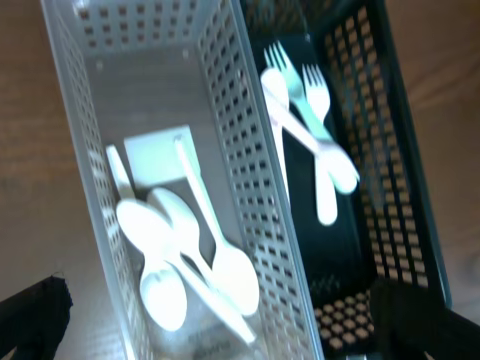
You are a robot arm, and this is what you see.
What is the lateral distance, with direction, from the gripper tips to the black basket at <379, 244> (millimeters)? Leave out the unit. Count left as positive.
-157
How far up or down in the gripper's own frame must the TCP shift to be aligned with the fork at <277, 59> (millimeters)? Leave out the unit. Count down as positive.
-40
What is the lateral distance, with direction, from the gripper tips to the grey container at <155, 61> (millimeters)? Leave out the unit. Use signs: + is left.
55
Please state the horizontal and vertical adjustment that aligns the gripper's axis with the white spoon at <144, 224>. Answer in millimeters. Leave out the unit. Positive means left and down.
[59, 78]
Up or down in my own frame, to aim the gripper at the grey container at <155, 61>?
up
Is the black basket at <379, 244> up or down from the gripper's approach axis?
down
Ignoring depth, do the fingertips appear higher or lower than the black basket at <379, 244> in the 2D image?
lower
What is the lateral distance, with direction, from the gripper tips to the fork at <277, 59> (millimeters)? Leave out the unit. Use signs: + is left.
-58
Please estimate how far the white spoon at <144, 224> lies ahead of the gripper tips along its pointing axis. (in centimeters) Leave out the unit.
15.4
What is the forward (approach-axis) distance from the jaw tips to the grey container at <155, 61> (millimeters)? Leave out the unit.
243
